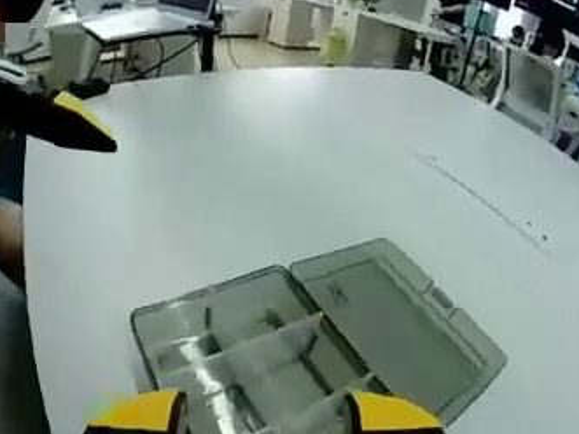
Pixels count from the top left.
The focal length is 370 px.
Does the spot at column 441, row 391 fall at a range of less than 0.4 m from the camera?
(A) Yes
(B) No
(A) Yes
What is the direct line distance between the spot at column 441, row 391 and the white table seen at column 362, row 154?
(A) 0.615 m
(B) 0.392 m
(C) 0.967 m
(B) 0.392 m
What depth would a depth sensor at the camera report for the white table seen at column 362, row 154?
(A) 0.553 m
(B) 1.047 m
(A) 0.553 m
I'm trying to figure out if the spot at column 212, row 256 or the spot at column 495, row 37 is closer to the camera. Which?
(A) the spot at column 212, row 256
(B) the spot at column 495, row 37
(A) the spot at column 212, row 256
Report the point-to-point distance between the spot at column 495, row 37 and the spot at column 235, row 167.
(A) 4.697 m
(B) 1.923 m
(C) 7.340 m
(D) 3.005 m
(A) 4.697 m
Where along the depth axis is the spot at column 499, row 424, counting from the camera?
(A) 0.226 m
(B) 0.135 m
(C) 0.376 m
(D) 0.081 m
(A) 0.226 m
